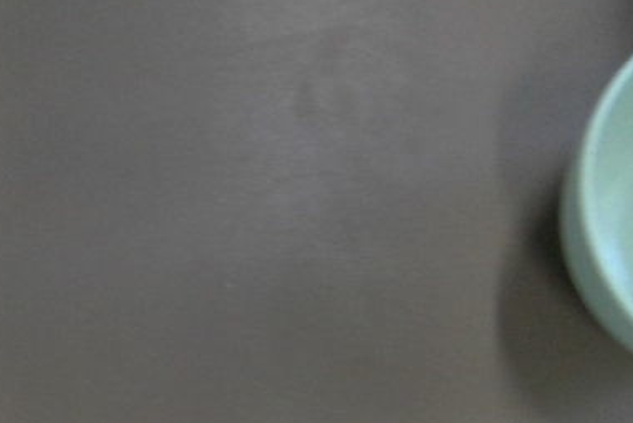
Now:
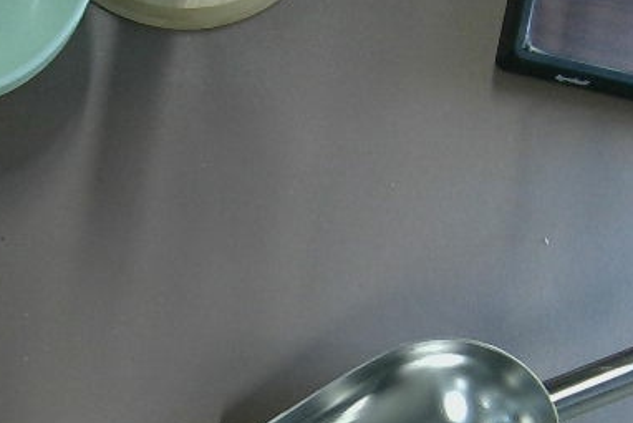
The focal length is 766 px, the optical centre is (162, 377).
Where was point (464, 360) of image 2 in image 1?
out of view
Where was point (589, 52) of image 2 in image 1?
out of view
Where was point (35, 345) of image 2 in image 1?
out of view
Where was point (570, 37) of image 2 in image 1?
out of view
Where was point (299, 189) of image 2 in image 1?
out of view
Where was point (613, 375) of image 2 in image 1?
out of view
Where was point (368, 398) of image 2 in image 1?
out of view
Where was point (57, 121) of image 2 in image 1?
out of view
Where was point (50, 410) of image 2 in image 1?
out of view
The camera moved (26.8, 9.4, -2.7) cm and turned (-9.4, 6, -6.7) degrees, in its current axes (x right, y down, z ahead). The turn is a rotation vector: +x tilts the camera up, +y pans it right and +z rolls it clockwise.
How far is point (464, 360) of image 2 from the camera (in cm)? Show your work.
Same point in image 1: out of view, so can't triangulate
Depth by eye: about 32.8 cm
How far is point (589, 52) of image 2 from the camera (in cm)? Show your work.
Same point in image 1: out of view, so can't triangulate
Depth by eye: about 35.1 cm
